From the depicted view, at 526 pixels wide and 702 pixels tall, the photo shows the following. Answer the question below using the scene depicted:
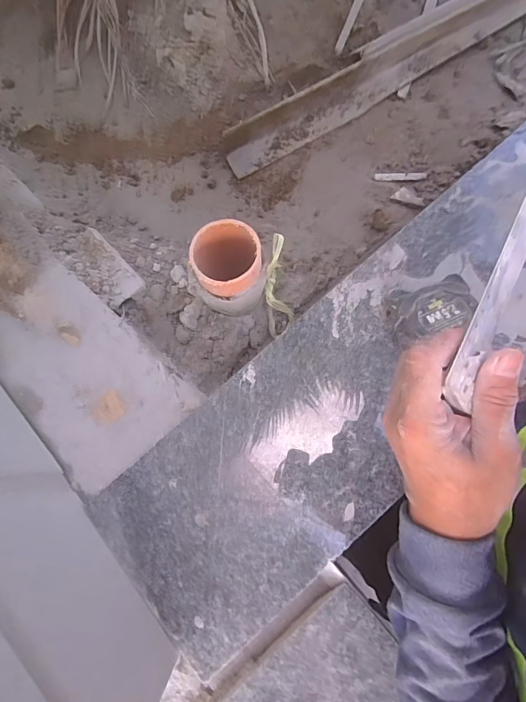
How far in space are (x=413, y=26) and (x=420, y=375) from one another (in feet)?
2.25

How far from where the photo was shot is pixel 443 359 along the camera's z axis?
21.9cm

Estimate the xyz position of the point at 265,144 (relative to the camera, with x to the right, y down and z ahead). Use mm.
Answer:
(2, -322, 633)

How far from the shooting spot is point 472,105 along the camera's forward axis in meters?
0.68

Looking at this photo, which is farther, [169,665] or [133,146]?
[133,146]

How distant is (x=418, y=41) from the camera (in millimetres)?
664

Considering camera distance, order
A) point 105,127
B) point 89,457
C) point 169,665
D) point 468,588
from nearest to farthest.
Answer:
point 468,588, point 169,665, point 89,457, point 105,127

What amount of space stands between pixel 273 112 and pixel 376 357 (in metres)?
0.41

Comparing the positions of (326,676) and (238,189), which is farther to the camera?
(238,189)

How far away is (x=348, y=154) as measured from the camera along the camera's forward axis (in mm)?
647

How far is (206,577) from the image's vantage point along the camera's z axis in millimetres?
373

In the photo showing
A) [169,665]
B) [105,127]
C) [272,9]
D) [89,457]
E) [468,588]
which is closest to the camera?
[468,588]

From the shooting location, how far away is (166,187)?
63.3 centimetres

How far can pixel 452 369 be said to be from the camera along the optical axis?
21.8 cm

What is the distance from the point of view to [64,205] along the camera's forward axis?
0.63 meters

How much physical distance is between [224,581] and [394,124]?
0.71 meters

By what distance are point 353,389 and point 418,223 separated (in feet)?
0.74

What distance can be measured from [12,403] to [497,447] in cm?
49.1

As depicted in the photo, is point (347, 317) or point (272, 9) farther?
point (272, 9)

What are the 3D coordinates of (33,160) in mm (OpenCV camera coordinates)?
(-393, -321, 661)

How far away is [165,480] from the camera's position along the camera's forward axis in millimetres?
408

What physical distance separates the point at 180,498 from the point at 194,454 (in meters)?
0.05

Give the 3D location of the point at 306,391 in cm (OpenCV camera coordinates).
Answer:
(4.6, 4.7, 43.1)
